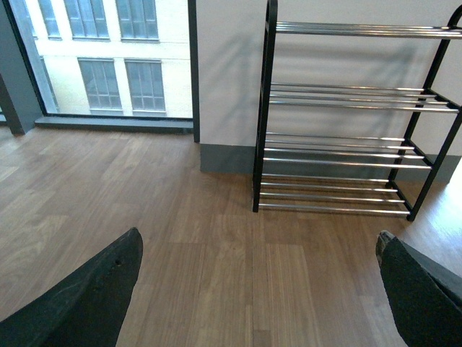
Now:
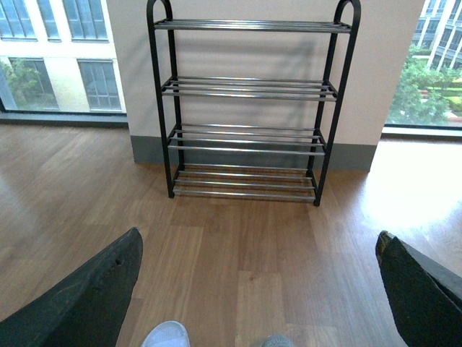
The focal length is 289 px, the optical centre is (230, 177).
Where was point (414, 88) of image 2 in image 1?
hidden
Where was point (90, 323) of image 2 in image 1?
on the gripper
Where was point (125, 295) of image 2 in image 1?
on the gripper
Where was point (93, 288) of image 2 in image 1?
on the gripper
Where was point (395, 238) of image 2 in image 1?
on the gripper
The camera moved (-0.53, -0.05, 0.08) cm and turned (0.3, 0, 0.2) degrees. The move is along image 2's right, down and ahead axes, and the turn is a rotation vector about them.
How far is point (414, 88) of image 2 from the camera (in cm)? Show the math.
Match in image 1: hidden, so can't triangulate
Depth: about 129.2 cm
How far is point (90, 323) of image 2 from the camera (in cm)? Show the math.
Match in image 1: it moves with the camera, so can't triangulate
Depth: about 7.1 cm
